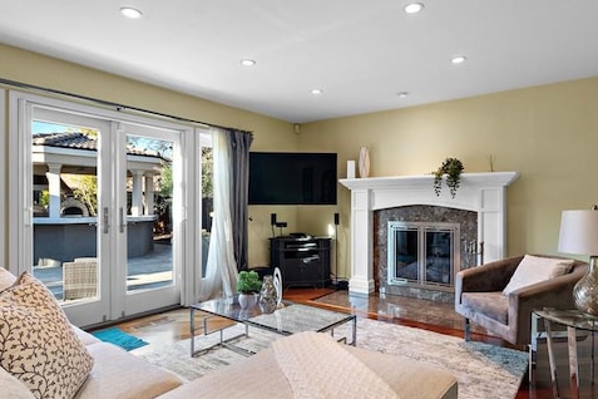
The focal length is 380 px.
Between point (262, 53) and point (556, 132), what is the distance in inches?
120

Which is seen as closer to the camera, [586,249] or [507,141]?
[586,249]

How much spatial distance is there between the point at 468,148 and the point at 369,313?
2.21 meters

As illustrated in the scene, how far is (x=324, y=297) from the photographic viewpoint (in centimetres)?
484

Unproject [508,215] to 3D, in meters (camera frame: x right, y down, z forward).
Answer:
(2.32, 0.18, 4.14)

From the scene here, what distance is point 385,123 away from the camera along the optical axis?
508cm

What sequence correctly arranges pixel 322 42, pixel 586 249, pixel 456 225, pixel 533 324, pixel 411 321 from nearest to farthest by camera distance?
pixel 586 249, pixel 533 324, pixel 322 42, pixel 411 321, pixel 456 225

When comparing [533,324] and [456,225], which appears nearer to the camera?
[533,324]

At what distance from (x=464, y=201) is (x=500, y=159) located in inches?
23.5

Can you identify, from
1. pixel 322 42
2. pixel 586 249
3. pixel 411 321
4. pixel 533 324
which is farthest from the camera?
pixel 411 321

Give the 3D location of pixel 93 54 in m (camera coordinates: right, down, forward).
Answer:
(-1.70, -1.20, 3.32)

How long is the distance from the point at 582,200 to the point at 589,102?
0.96 metres

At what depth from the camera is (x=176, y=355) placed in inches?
117

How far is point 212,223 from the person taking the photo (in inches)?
186

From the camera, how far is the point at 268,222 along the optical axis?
18.3 ft

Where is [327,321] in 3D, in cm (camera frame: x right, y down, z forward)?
(21, 86, 268)

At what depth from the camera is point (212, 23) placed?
8.95ft

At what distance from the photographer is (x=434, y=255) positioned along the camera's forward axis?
182 inches

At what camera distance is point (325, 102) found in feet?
15.5

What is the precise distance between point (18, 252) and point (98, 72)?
5.72 ft

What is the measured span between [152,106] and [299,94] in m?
1.58

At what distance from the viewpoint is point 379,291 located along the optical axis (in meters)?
5.03

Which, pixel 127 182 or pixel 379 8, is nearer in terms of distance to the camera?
pixel 379 8
